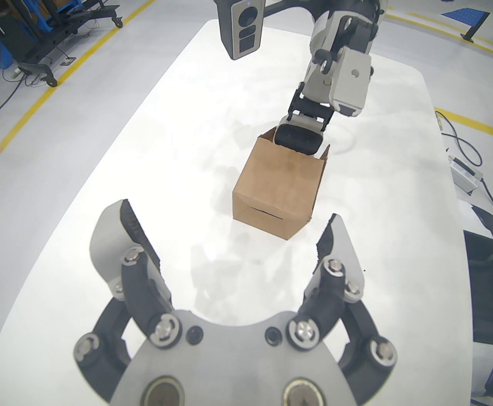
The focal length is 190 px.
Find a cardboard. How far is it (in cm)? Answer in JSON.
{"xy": [276, 189], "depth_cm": 18.6}
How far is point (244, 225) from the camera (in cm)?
25.4
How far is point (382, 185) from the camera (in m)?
0.290
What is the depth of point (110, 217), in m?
0.092
